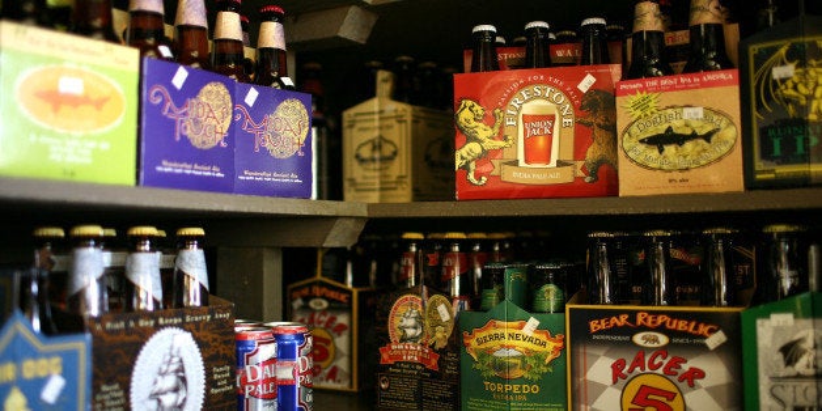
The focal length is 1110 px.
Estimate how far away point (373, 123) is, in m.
1.539
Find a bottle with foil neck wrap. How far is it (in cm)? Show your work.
Pixel: (87, 274)
Opposite edges: (87, 225), (88, 316)
Size in pixels = sqrt((88 - 87)^2 + (316 - 225)^2) = 91 px
Physical size ≈ 8.9 cm
Distance = focal length * physical size / size in pixels = 1110 * 8.9 / 91 = 108.6 cm
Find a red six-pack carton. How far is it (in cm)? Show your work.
Pixel: (536, 132)
Opposite edges: (456, 142), (615, 125)
Size in pixels = sqrt((615 - 456)^2 + (142 - 125)^2) = 160 px
Physical size ≈ 19.1 cm
Distance = focal length * physical size / size in pixels = 1110 * 19.1 / 160 = 132.5 cm
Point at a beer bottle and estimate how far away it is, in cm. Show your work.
Pixel: (42, 279)
Opposite edges: (38, 331), (47, 227)
Size in pixels = sqrt((47 - 38)^2 + (331 - 227)^2) = 104 px
Physical size ≈ 10.2 cm
Distance = focal length * physical size / size in pixels = 1110 * 10.2 / 104 = 108.9 cm
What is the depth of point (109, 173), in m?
1.069
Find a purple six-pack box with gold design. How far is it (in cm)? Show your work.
Pixel: (186, 128)
Opposite edges: (173, 63), (196, 189)
Size in pixels = sqrt((196 - 173)^2 + (189 - 63)^2) = 128 px
Physical size ≈ 13.3 cm
Distance = focal length * physical size / size in pixels = 1110 * 13.3 / 128 = 115.3 cm
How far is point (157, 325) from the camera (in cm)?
112.8
